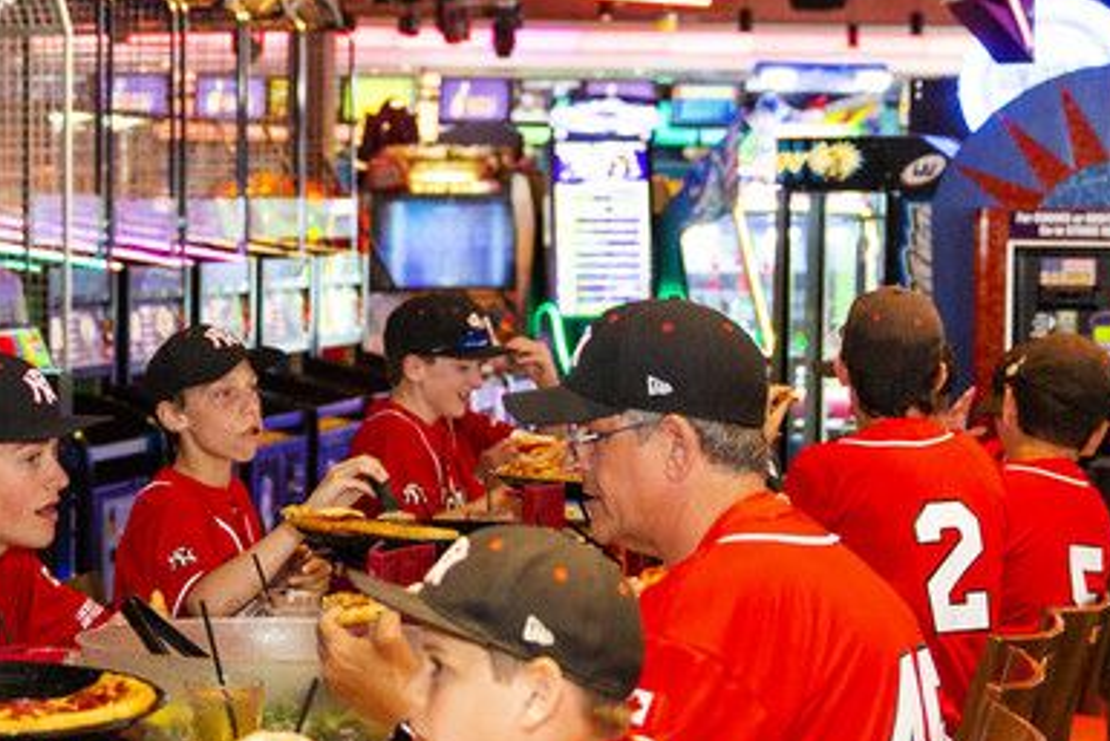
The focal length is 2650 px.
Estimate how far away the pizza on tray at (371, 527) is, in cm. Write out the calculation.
Opposite edges: (284, 516), (458, 538)
Real size ≈ 34.0 cm
Apparent size = √((458 - 284)² + (538 - 516)²) = 175 px
Distance = focal length × real size / apparent size = 2650 × 34.0 / 175 = 514.9 cm
